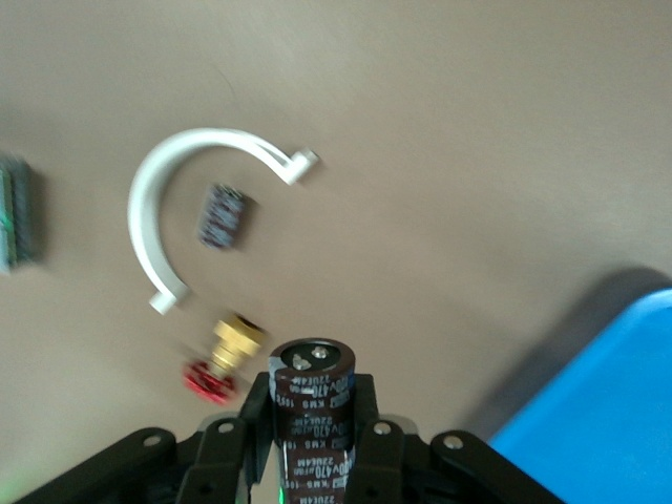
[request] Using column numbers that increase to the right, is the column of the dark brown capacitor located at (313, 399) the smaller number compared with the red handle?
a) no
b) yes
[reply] a
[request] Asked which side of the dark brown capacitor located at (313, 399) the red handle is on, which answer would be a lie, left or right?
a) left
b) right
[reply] b
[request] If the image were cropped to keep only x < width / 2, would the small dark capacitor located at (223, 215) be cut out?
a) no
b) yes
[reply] a
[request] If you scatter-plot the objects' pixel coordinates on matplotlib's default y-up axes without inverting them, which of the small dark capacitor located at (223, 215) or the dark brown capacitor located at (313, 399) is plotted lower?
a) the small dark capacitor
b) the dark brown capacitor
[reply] a
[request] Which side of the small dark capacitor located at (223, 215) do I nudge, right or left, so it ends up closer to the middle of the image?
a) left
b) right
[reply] a
